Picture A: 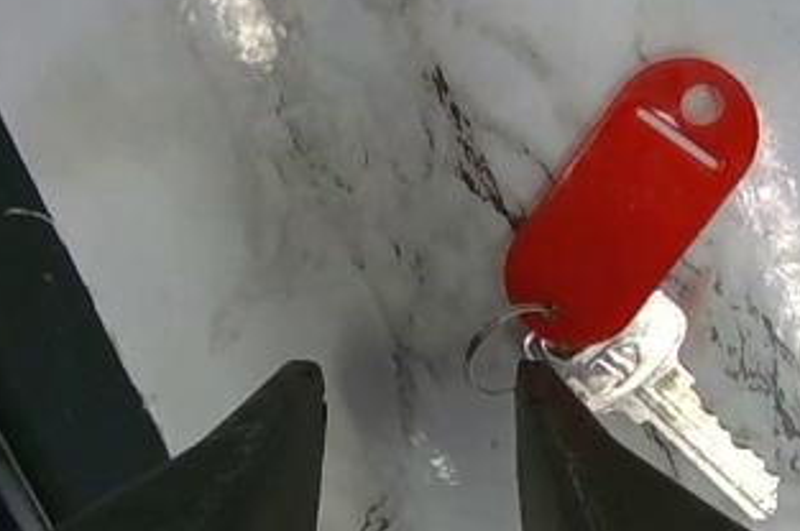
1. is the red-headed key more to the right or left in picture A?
right
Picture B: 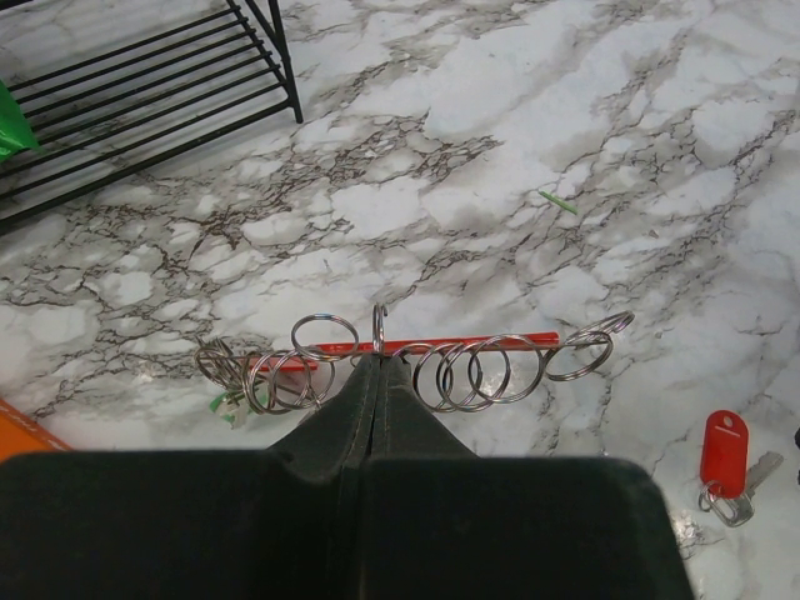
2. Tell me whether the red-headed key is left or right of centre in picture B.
right
